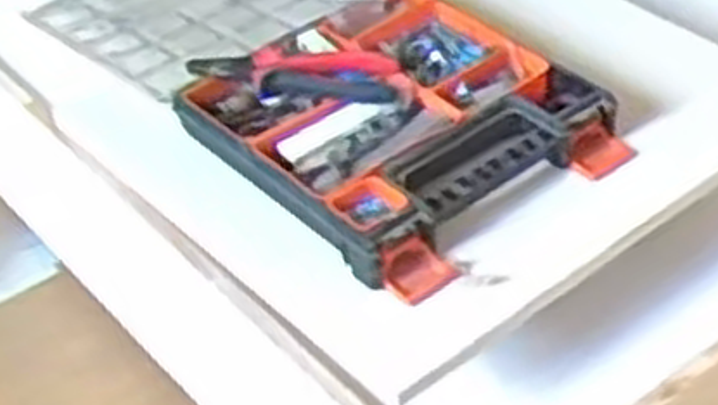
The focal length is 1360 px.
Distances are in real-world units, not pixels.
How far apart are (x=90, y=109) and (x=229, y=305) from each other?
0.876 feet

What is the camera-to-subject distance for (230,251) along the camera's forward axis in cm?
117.4

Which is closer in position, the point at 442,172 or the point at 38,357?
the point at 442,172

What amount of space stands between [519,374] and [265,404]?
29.5 centimetres

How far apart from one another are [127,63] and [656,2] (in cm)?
74.7

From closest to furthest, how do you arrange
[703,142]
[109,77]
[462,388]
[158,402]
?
[462,388]
[703,142]
[109,77]
[158,402]

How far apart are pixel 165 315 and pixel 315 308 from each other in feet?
1.251

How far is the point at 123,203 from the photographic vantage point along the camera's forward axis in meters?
1.377

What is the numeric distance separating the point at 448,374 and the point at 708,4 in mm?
939

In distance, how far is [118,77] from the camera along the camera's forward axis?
133.8cm

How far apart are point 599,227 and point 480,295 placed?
12.7cm

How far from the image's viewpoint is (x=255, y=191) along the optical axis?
1.172 metres

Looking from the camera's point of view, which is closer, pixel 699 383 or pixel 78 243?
pixel 699 383

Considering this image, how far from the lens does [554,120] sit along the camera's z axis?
118.8 cm

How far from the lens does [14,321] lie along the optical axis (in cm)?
165.8

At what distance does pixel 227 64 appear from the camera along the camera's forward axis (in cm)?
126.6

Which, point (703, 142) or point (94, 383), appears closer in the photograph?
point (703, 142)

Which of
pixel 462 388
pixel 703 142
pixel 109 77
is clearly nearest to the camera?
pixel 462 388

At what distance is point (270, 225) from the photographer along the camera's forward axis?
115.2cm

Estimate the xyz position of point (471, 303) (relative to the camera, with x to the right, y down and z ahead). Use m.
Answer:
(0.091, 0.082, 1.102)

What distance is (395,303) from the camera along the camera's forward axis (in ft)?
3.600

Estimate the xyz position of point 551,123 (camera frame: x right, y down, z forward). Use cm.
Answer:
(16.9, -6.9, 118.8)

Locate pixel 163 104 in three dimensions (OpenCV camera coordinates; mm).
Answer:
(-182, -92, 1288)
